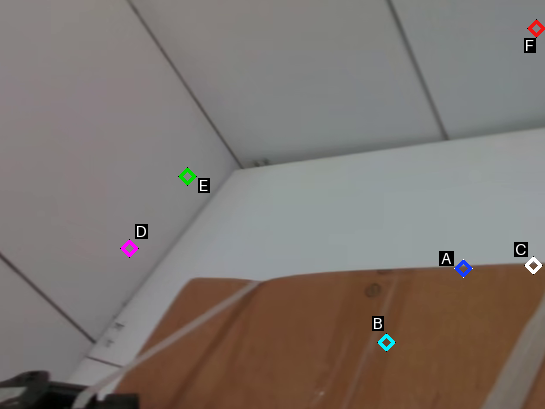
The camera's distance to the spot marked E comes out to 100.3 cm.
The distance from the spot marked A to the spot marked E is 60.1 cm.
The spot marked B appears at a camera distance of 51.1 cm.
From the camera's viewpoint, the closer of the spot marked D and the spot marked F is the spot marked F.
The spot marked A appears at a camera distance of 53.3 cm.
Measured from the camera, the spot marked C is 49.1 cm away.
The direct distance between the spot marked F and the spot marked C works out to 26.6 cm.
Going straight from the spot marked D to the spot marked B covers 54.1 cm.
